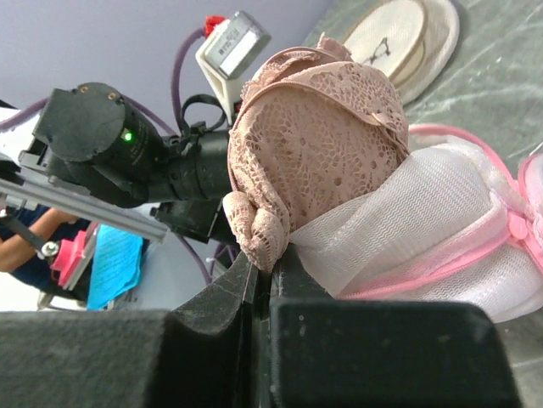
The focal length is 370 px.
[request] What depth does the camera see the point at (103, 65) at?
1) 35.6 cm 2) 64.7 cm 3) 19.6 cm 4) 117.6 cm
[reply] 2
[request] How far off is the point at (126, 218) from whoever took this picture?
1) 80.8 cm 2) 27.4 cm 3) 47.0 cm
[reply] 1
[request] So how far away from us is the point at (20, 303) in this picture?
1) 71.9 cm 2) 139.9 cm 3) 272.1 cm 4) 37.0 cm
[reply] 3
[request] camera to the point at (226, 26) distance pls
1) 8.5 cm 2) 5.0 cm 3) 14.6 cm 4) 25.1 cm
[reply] 4
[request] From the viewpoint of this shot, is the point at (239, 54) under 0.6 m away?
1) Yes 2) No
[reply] 1
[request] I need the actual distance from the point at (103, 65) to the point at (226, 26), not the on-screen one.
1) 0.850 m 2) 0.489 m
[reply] 2
